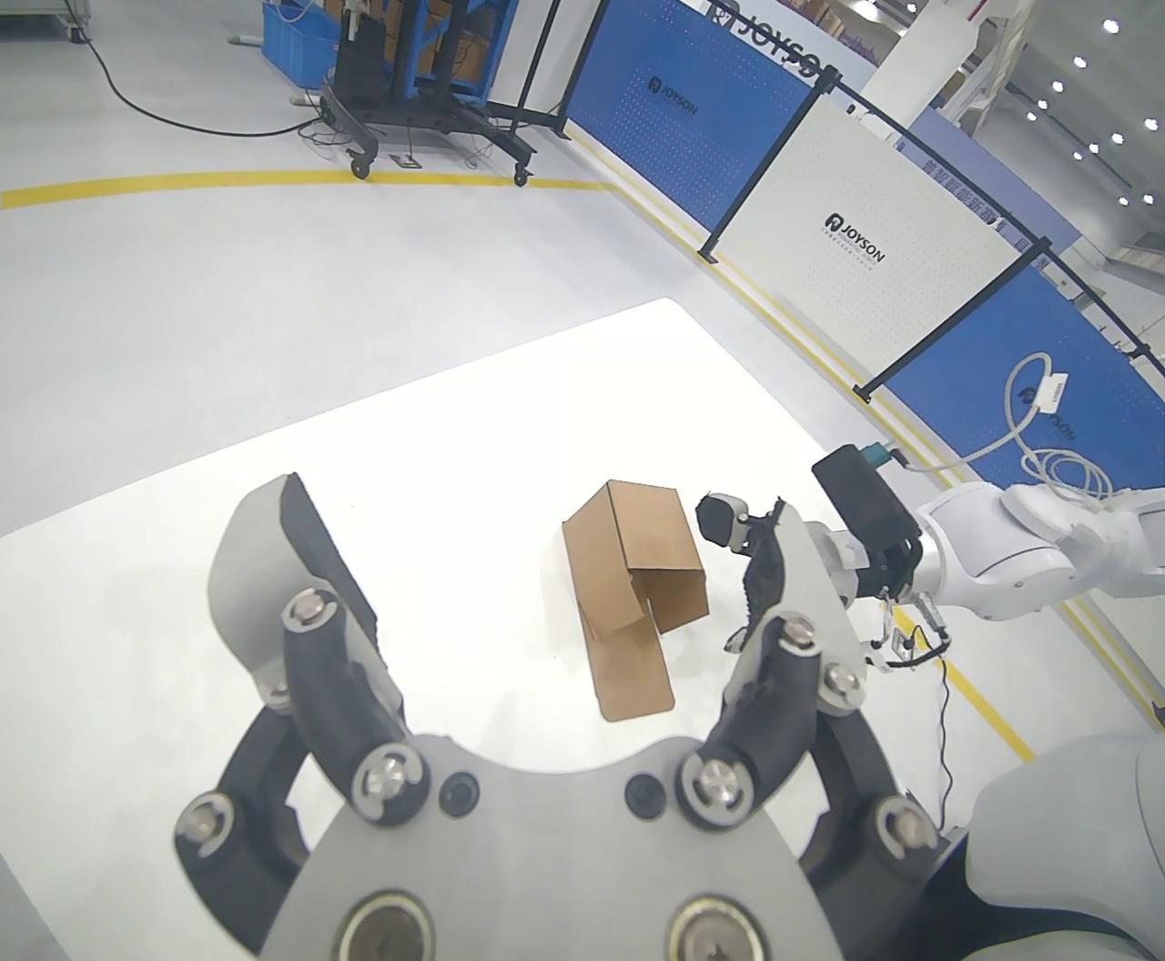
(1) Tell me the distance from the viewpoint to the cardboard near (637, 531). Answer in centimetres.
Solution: The depth is 35.9 centimetres.
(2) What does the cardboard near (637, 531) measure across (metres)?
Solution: 0.114 metres wide.
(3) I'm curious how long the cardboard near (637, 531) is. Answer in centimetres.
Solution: Estimated 20.2 centimetres.
